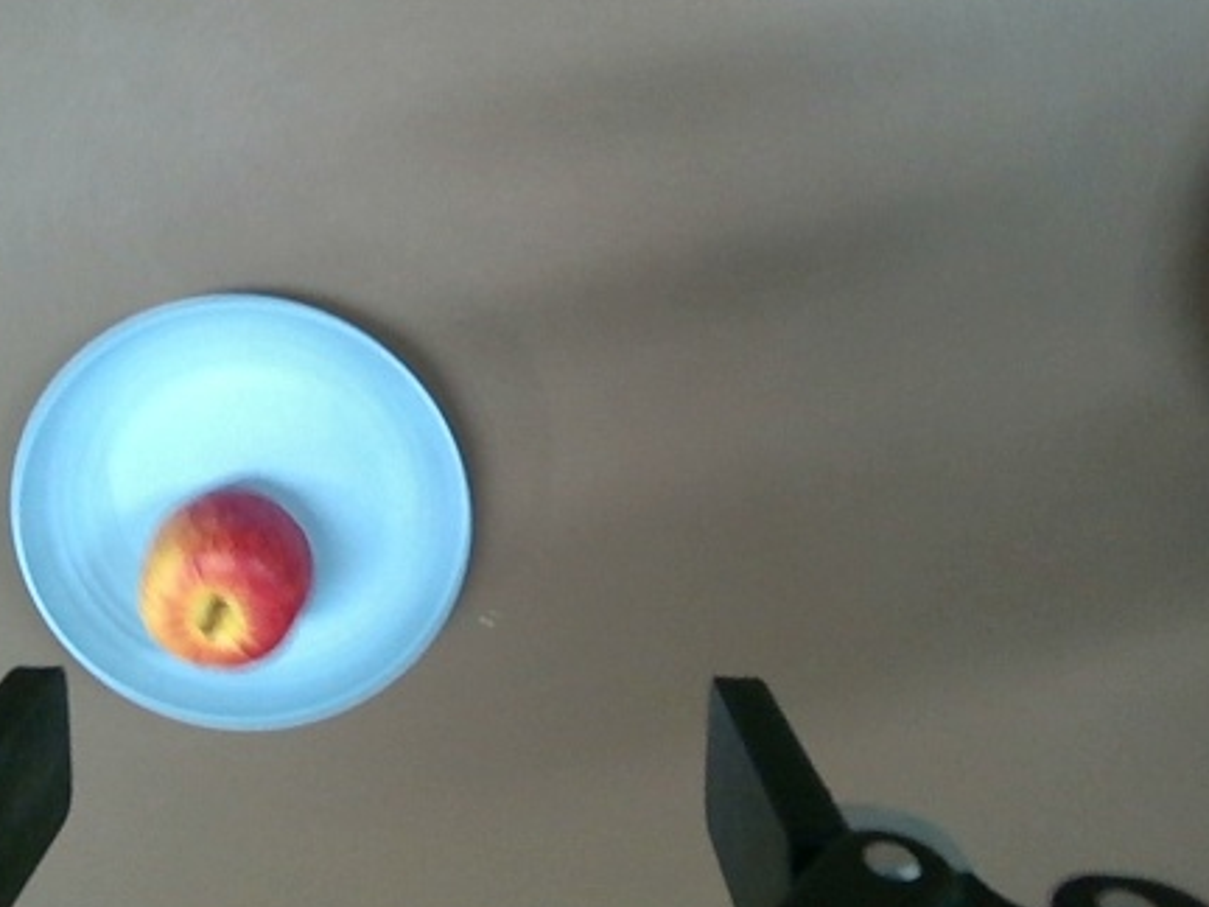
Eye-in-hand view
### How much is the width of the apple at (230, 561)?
approximately 6.7 centimeters

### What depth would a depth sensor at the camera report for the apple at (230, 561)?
approximately 43.8 centimeters

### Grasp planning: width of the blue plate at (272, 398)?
approximately 20.2 centimeters

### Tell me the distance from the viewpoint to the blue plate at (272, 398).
approximately 48.3 centimeters

